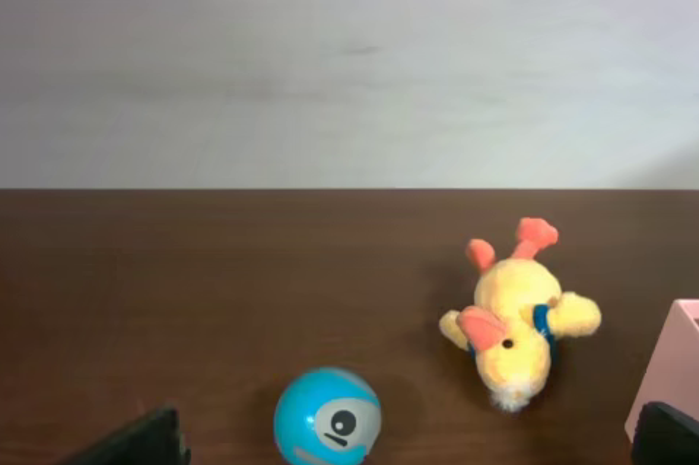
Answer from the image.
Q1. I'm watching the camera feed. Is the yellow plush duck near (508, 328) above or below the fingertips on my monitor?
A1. Above

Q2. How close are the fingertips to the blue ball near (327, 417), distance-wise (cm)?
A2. 15.8 centimetres

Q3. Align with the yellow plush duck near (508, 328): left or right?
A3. Right

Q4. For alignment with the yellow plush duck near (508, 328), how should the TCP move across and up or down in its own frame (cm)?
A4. 6.2 centimetres to the right, 10.4 centimetres down

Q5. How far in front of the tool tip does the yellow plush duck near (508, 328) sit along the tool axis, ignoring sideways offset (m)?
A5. 0.191 metres

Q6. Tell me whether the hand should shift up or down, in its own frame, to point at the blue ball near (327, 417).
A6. Down

